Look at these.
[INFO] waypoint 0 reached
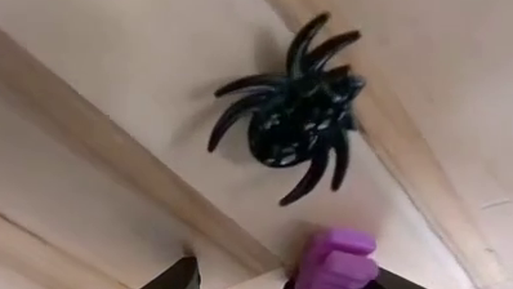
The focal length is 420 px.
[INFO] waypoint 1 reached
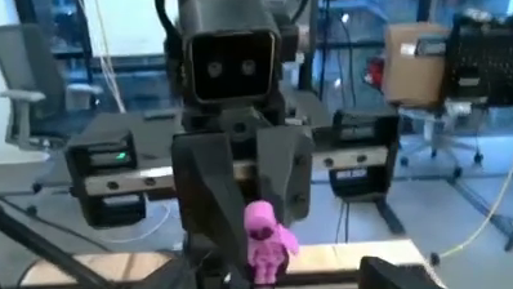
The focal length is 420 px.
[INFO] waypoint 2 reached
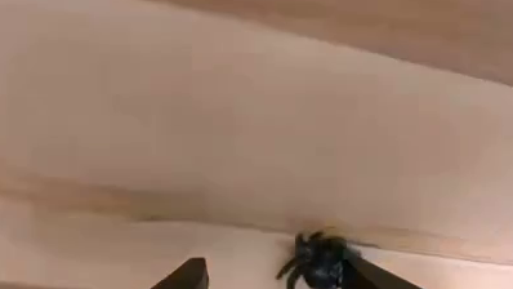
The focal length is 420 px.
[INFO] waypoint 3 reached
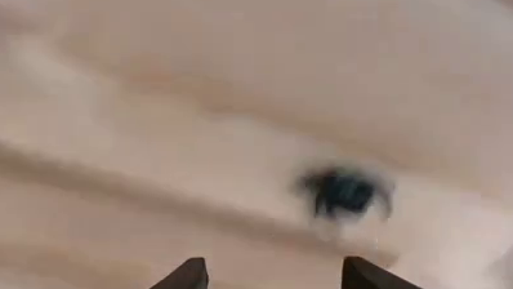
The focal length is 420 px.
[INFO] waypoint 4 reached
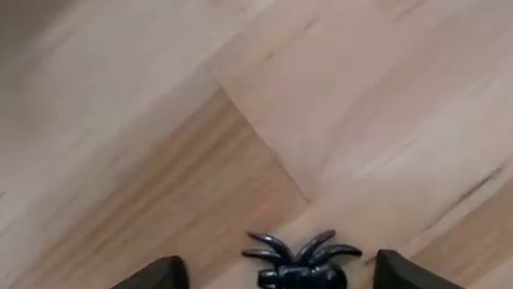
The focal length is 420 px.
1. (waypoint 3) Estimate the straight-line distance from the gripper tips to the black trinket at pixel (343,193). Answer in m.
0.040 meters
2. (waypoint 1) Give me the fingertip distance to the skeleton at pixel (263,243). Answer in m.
0.066 meters
